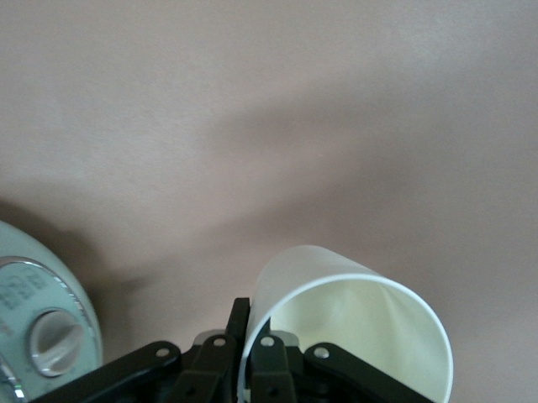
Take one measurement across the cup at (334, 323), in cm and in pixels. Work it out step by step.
Physical size ≈ 7.6 cm
Edges: (248, 323), (441, 324)
Apparent size = √((441 - 248)² + (324 - 323)²) = 193 px
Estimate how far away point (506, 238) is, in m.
0.320
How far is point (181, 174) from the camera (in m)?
0.272
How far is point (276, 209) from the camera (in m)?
0.287
